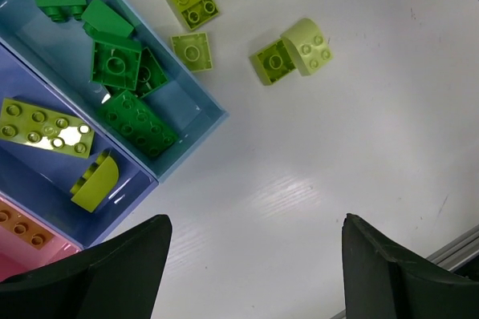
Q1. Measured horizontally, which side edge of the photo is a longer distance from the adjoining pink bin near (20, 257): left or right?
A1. right

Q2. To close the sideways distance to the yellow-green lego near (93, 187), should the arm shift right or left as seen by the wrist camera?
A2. left

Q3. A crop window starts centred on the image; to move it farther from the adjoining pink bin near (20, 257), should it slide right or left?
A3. right

